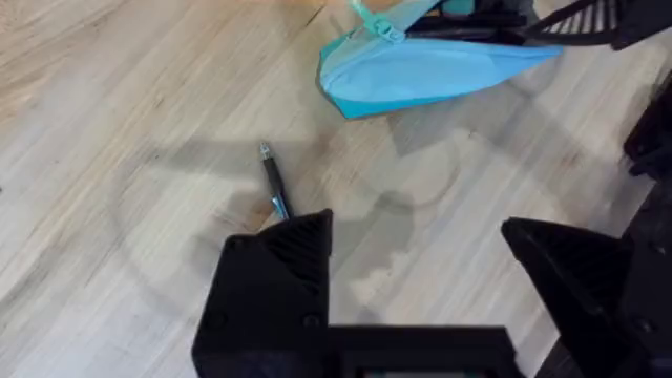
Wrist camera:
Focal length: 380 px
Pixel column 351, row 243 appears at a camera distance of 15.7 in.
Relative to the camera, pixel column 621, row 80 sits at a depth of 18.8 in.
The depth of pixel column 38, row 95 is 13.3 in.
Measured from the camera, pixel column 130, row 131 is 13.9 in away.
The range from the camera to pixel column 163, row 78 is 14.2 in.
